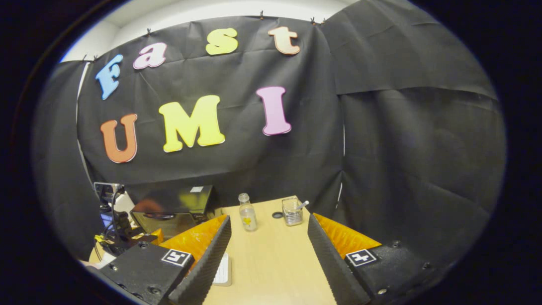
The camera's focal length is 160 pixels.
the oven located at (172, 207) depth from viewpoint (centimetres): 45.3
point (177, 115) z-depth (centimetres): 75.4
point (340, 203) depth estimate (centimetres): 104.5
estimated 3D distance, point (275, 182) to the oven located at (172, 207) (centimetres): 60.6
